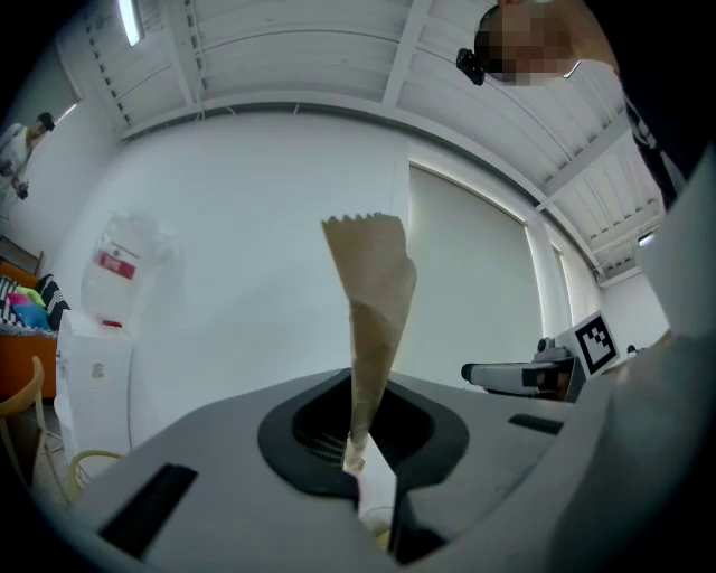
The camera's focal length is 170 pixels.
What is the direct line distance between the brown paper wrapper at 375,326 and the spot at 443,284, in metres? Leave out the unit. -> 1.024
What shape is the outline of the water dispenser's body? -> Upright and boxy, roughly rectangular.
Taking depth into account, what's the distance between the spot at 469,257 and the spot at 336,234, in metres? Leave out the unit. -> 1.300
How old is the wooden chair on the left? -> Can't tell from the photo.
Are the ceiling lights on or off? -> The ceiling lights are on.
